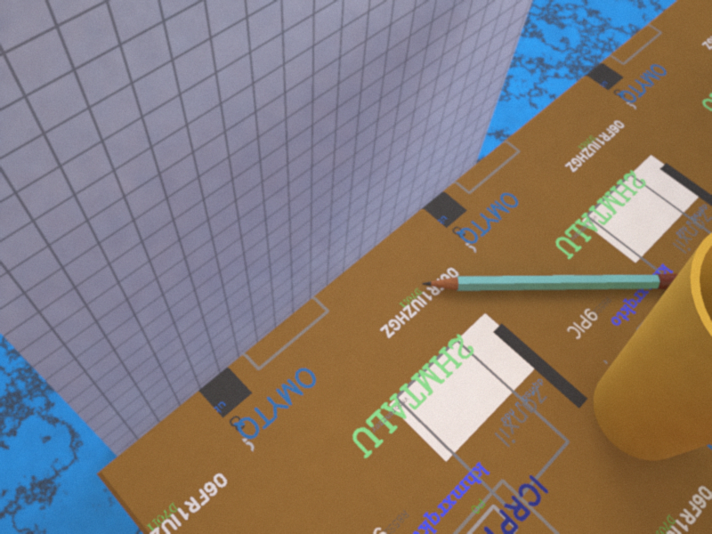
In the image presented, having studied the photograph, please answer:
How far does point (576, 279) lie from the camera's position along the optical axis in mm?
344

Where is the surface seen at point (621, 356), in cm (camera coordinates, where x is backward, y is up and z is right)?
(-28.9, -3.8, 11.2)

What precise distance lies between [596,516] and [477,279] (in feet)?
0.392

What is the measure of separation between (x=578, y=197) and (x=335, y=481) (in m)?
0.205

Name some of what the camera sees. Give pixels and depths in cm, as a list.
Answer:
- pencil [555, 282]: 34.3 cm

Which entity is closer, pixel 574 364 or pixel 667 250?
pixel 574 364

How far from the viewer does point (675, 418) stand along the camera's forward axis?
0.257 m

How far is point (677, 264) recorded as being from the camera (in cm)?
36.2

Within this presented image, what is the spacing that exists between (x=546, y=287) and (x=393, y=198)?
2.850 ft

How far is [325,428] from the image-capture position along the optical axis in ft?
1.005

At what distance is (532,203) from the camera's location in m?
0.376

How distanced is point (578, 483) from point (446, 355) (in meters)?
0.081

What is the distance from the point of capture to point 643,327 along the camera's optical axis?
26.7cm

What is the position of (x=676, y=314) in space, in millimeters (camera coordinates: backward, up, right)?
(-232, -16, 109)

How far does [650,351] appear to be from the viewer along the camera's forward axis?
25.4cm

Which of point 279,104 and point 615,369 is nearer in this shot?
point 615,369

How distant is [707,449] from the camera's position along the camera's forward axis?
31.3 centimetres

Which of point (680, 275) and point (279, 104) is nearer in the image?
point (680, 275)
